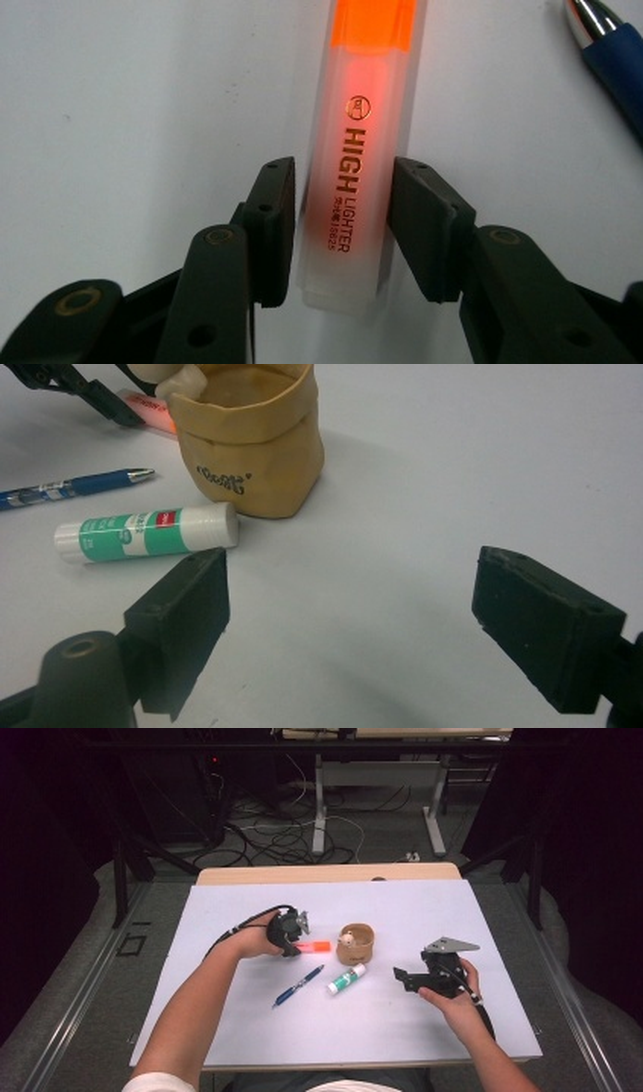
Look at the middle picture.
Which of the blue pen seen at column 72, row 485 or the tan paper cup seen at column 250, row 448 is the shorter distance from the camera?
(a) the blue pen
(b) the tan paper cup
b
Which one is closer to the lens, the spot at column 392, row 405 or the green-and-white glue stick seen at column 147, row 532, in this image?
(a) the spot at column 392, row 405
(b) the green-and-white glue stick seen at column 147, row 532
b
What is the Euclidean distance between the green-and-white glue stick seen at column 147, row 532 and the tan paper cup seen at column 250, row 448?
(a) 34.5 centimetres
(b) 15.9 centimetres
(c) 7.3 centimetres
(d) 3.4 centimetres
c
